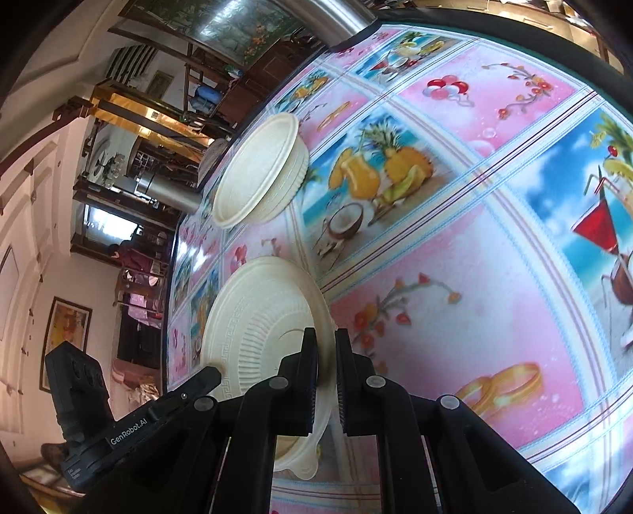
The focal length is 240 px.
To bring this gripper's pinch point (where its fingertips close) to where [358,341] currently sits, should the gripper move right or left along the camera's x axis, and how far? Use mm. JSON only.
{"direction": "right", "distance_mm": 20}

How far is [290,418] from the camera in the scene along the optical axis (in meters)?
0.065

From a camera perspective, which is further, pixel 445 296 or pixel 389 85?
pixel 389 85

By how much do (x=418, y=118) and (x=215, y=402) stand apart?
221mm

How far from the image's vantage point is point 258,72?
210.7cm

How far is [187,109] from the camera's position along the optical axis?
2360 millimetres

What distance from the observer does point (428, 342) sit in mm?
115

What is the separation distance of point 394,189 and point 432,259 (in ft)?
0.199

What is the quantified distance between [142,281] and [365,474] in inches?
104.68

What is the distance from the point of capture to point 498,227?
0.336 ft

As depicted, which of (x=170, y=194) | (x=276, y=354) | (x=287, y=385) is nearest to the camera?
(x=287, y=385)

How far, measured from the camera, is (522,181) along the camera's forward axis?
0.095 meters

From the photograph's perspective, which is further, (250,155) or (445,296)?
(250,155)

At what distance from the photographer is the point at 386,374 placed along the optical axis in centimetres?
12.5

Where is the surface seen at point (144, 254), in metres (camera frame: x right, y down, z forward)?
(-2.270, -0.232, 2.480)

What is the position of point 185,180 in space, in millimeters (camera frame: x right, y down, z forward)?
(-3169, -2116, 4675)

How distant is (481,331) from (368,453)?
0.093 m

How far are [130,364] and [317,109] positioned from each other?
4086 millimetres

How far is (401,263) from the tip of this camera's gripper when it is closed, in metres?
0.062

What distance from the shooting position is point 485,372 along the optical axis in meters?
0.089

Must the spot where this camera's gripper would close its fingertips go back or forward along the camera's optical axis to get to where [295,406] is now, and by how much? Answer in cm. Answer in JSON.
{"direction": "back", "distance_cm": 5.9}

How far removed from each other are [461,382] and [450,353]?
0.016 meters

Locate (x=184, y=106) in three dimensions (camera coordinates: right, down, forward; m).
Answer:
(-1.904, -2.270, 2.344)

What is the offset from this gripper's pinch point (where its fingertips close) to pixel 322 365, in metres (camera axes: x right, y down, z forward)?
(-0.002, 0.006, -0.024)

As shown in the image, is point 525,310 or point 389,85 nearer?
point 525,310

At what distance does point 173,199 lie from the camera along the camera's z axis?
0.523 m

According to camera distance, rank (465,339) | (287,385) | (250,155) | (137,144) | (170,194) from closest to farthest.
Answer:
(287,385), (465,339), (250,155), (170,194), (137,144)
